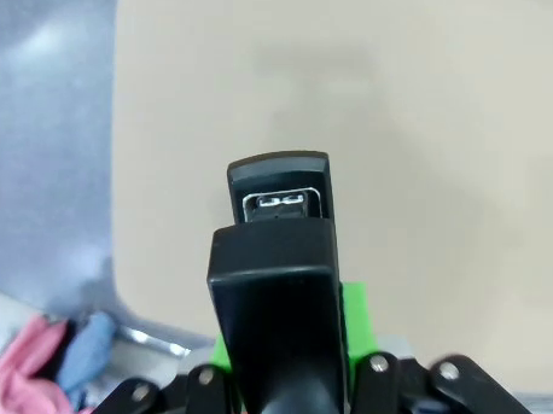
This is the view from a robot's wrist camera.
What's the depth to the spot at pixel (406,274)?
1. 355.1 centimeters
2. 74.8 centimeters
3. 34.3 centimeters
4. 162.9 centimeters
3

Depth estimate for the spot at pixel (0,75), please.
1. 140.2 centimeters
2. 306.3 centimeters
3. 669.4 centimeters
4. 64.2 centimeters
1

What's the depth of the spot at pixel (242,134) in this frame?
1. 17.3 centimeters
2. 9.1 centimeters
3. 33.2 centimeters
3

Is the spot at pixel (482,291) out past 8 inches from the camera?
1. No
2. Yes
2

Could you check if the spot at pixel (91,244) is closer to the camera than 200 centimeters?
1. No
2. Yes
2

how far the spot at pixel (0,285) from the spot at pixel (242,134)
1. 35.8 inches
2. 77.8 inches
2

